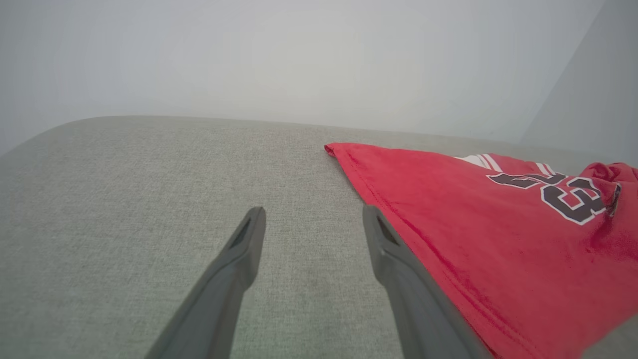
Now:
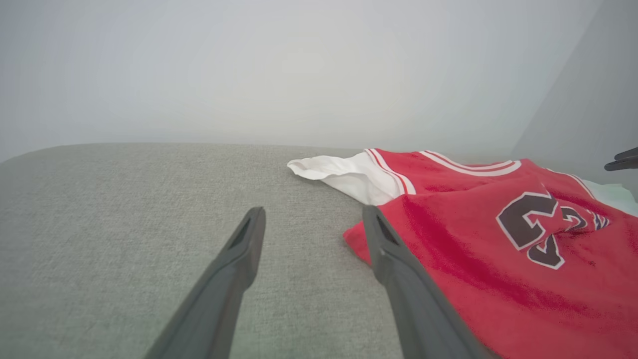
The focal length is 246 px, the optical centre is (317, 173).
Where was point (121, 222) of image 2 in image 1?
[159, 167]
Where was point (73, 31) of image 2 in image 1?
[116, 16]
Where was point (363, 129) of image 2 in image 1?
[370, 115]
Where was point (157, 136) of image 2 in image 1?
[183, 114]
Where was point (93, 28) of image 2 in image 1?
[133, 15]
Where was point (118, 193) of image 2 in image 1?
[156, 147]
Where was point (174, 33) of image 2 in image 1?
[203, 20]
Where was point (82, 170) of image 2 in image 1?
[124, 131]
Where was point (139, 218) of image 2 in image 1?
[174, 165]
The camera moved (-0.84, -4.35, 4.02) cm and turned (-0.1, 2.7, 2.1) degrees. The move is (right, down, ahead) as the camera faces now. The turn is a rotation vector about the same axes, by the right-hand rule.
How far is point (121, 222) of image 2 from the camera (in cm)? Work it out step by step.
In image 1: (159, 167)
Lens distortion: small
Corrected for the turn = (159, 167) rotated by (0.1, -2.7, -2.1) degrees = (142, 173)
Shift in y = 173 − 222 = -49 px
Pixels from centre = 173 − 173 = 0 px
Depth = (focal length × move down − pixels from centre × move ahead) / shift = (246 × (-4.35) − 0 × 4.02) / (-49) = (-1070.1 − 0) / (-49) = -1070.1 / (-49) = 21.8 cm
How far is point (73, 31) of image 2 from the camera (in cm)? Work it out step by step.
In image 1: (116, 16)
Lens distortion: too large to triangulate
Depth ≈ 34.8 cm
